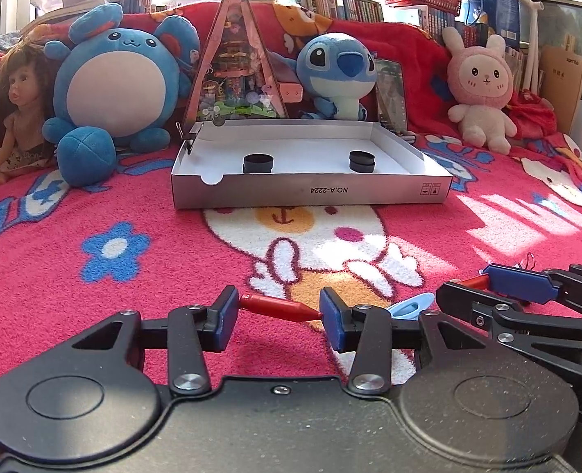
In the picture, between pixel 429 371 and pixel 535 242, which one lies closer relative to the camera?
pixel 429 371

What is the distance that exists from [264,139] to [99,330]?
0.430 meters

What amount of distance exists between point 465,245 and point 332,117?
0.321 m

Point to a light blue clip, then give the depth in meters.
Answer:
[410, 305], 0.184 meters

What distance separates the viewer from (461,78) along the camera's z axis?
21.00 inches

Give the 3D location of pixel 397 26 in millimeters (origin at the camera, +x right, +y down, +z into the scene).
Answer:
(237, -447, 517)

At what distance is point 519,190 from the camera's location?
39.2cm

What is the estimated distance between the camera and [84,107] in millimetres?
317

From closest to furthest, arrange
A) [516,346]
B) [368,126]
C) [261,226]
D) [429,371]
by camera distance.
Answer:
[429,371] → [516,346] → [261,226] → [368,126]

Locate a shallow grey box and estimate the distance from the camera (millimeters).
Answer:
(311,196), 291 millimeters

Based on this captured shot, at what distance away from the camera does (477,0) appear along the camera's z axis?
1.724 feet

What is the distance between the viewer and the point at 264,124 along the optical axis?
1.505 ft

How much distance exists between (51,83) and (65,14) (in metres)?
0.163

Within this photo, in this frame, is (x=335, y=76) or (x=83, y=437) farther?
(x=335, y=76)

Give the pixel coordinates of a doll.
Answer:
(21,124)

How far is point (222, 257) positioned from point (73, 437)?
0.634ft

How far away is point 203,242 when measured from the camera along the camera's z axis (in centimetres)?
24.0

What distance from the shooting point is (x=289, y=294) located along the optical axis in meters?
0.201

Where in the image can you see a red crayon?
[279, 308]

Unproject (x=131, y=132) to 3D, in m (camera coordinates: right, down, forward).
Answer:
(-0.234, -0.150, 0.388)

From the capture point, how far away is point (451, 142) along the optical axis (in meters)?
0.558
